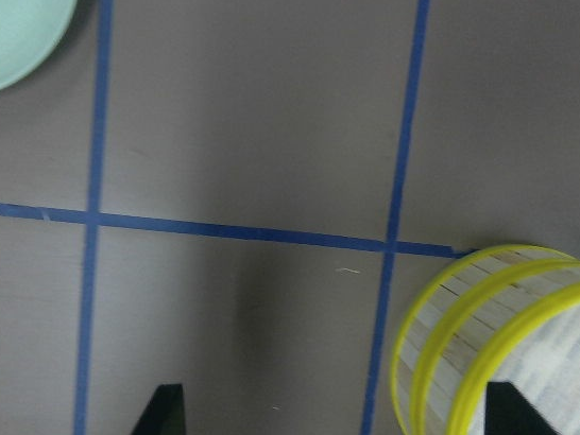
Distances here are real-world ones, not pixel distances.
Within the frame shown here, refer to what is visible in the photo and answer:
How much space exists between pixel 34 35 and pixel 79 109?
0.063 meters

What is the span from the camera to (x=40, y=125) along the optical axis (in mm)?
401

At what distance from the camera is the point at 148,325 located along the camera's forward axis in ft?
1.415

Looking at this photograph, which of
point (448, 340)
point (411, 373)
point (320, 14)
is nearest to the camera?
point (448, 340)

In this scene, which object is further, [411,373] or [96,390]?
[96,390]

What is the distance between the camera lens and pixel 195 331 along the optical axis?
43.3 centimetres

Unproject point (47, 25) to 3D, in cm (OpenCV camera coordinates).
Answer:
(-17.7, -14.0, 35.9)

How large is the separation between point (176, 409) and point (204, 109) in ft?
1.030

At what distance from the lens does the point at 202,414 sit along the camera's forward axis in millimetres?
441

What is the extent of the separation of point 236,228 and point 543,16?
0.322m

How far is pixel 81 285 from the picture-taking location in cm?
41.3

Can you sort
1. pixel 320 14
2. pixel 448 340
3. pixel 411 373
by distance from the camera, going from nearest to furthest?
pixel 448 340 → pixel 411 373 → pixel 320 14

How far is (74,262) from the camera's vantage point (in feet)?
1.376

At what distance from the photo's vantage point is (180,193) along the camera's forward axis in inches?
16.54

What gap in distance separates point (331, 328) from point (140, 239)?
0.607ft

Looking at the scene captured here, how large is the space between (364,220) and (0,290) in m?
0.319

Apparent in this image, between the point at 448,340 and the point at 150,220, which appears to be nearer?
the point at 448,340

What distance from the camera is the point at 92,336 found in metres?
0.426

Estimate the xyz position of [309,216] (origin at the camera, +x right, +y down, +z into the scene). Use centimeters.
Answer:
(1.7, 0.0, 42.7)

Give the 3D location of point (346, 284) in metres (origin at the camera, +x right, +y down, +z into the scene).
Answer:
(0.050, 0.060, 0.436)

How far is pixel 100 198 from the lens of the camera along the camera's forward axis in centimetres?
41.2

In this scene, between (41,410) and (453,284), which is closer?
(453,284)

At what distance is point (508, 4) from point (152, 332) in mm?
419
